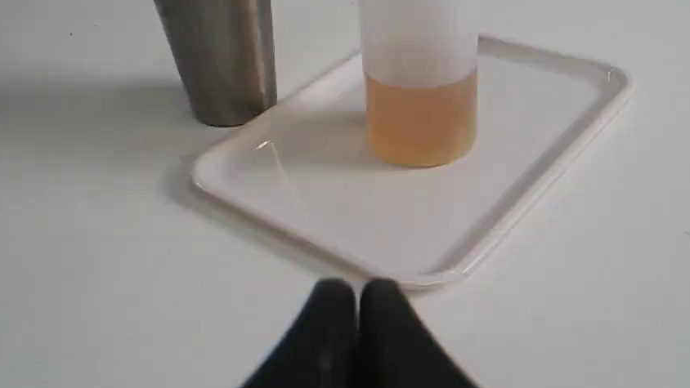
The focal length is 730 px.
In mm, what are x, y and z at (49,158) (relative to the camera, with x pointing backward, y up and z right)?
(-483, 23, -194)

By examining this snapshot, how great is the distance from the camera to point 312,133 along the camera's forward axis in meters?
0.497

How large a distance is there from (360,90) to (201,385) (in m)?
0.281

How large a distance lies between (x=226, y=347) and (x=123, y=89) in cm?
28.7

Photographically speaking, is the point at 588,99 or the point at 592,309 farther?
the point at 588,99

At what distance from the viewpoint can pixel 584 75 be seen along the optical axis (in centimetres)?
55.0

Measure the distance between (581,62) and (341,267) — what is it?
11.36 inches

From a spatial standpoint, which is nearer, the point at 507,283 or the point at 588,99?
the point at 507,283

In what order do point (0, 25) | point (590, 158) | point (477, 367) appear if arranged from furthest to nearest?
point (0, 25)
point (590, 158)
point (477, 367)

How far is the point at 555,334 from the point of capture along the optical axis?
344 millimetres

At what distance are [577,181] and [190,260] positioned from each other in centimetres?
23.2

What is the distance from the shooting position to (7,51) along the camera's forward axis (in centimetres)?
62.2

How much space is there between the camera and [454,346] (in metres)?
0.340

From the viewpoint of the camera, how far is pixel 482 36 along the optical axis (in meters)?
0.602

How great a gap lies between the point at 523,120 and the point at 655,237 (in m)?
0.136

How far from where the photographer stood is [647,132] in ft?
1.581

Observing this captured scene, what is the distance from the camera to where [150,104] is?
53.8cm

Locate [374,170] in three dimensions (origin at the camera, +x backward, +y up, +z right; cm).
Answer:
(-45.9, 1.5, 1.8)

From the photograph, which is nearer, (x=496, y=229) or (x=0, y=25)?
(x=496, y=229)

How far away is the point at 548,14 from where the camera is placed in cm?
64.2

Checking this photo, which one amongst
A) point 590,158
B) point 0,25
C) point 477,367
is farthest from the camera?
point 0,25

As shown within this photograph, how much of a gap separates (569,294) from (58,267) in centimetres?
26.7

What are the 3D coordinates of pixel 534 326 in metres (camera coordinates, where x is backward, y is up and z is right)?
(-0.348, -0.063, 0.090)
